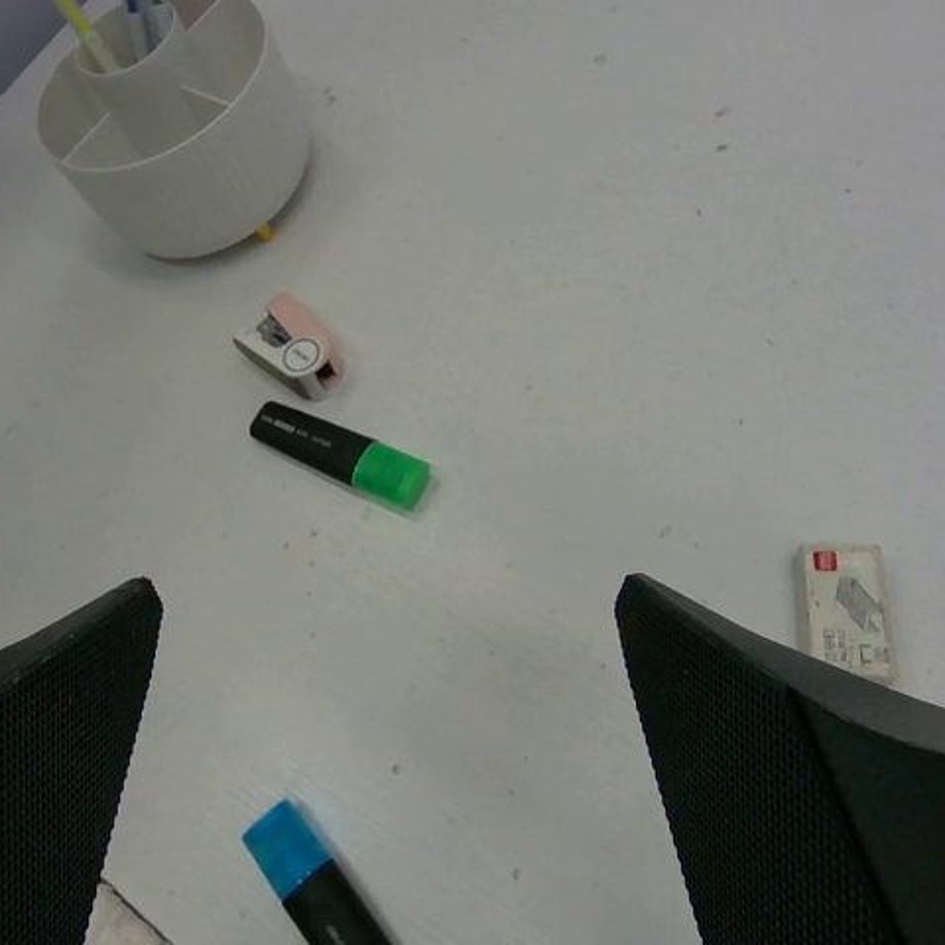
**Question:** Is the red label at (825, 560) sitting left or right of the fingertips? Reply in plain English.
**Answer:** The lateral correction needed for the red label at (825, 560) is to the right.

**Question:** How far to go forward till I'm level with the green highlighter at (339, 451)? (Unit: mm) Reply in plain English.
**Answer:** Depth-wise, along the approach, the green highlighter at (339, 451) lies in front of the fingers by 184 mm.

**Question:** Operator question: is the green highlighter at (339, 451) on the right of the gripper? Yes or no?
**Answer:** No.

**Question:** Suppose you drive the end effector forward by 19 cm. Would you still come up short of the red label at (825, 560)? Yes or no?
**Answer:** No.

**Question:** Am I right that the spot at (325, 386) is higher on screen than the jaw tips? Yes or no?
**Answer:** Yes.

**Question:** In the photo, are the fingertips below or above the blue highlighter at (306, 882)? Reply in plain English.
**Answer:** The fingertips appear above the blue highlighter at (306, 882) in the photo.

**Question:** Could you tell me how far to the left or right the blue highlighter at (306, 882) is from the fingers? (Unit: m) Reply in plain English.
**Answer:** The TCP must translate sideways to align with the blue highlighter at (306, 882), by 0.035 m left.

